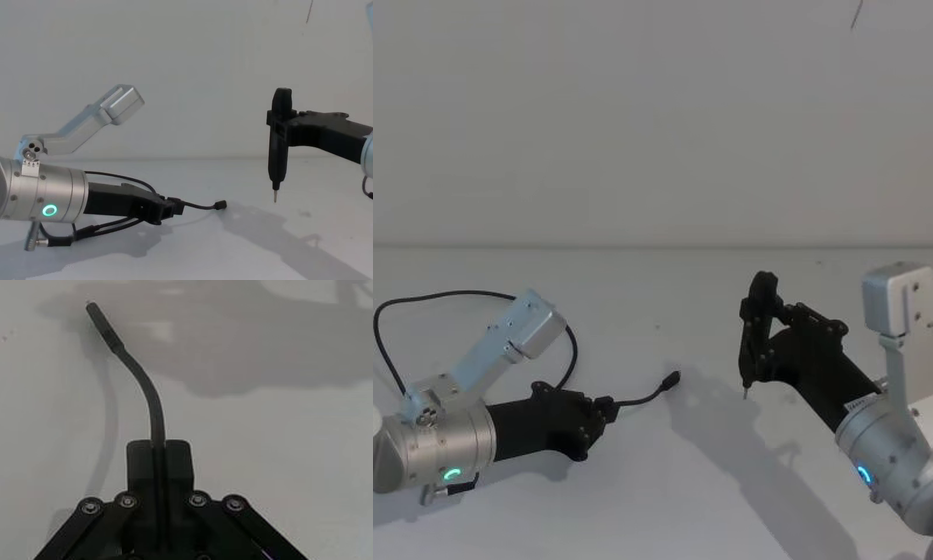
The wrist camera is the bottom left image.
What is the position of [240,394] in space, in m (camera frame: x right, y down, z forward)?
(0.027, -0.013, 0.249)

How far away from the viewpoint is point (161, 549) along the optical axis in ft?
0.48

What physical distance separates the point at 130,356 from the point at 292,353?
0.09 meters

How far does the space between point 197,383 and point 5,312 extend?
117mm

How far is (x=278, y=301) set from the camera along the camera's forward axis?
0.948ft

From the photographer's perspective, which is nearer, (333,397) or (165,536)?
(165,536)

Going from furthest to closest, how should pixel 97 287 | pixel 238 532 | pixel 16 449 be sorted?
1. pixel 97 287
2. pixel 16 449
3. pixel 238 532

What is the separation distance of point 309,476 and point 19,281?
7.80 inches

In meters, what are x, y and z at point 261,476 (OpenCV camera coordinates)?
(0.034, 0.026, 0.222)

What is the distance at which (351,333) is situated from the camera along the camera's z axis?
0.28m

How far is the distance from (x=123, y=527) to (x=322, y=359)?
16.6 cm

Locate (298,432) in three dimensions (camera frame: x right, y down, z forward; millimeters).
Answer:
(53, 6, 238)

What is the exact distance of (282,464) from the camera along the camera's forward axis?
8.96 inches

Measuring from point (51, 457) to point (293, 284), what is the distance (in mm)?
182

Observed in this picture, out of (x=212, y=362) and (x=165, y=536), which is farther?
(x=212, y=362)

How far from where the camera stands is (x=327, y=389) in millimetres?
254

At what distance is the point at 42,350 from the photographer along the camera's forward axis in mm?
251

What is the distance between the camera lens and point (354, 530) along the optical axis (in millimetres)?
212

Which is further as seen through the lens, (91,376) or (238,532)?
(91,376)

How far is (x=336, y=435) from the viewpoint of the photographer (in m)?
0.24

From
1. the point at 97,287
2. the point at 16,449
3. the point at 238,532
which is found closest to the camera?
the point at 238,532

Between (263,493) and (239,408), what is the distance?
0.05 metres

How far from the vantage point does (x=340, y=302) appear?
291mm
